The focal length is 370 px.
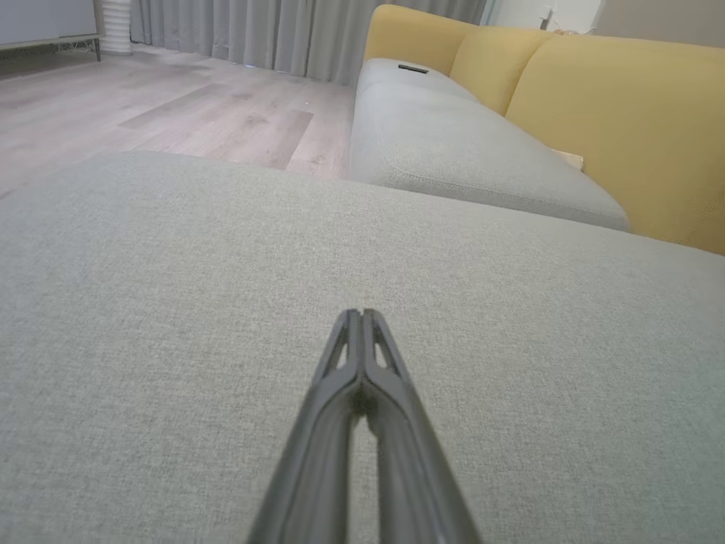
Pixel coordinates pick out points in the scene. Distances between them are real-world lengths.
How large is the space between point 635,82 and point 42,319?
3.901ft

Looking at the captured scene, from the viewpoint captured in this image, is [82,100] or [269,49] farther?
[269,49]

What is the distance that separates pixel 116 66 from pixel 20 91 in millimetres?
880

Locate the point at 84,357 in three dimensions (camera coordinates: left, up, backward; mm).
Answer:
(151, -46, -193)

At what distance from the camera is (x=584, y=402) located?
0.232m

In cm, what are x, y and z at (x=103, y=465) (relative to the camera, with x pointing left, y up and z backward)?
(11.5, -8.6, -15.5)

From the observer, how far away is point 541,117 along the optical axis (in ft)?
4.284

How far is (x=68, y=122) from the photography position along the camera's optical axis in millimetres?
1430

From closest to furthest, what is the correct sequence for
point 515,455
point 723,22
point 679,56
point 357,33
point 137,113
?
1. point 515,455
2. point 679,56
3. point 723,22
4. point 137,113
5. point 357,33

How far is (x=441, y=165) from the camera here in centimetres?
71.1

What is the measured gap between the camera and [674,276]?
40.9 cm

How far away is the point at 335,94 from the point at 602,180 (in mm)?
2527

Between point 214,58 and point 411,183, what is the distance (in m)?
3.500

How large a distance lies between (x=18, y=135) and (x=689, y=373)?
1.845m

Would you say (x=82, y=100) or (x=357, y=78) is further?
(x=357, y=78)

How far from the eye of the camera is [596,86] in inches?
40.59

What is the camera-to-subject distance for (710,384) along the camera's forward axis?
0.267 meters

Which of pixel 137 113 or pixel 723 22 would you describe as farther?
pixel 137 113

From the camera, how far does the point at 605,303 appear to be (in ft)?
1.061

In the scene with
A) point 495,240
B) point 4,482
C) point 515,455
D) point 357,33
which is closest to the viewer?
point 4,482

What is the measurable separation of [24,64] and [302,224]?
272.9 cm

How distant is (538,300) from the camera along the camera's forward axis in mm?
309

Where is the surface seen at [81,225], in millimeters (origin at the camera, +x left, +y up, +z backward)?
(225, 37, -289)
